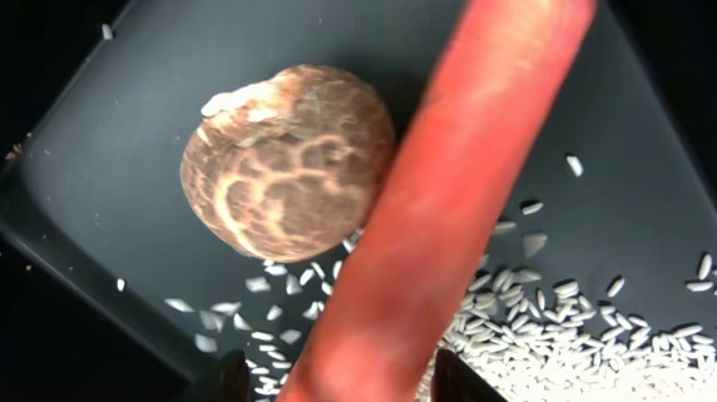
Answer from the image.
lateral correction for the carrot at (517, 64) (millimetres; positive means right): +35
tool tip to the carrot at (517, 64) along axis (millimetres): 15
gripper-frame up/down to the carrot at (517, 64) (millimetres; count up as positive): +66
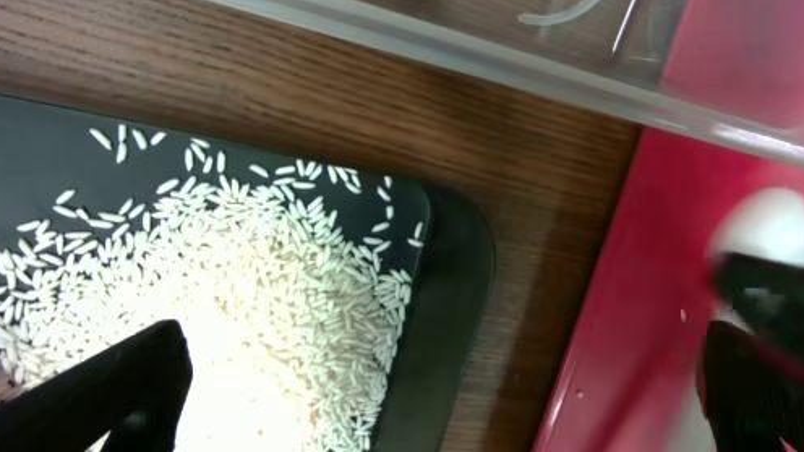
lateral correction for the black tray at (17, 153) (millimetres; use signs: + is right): -122
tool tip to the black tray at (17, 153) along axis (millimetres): 63
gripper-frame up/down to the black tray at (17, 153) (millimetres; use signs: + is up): +9
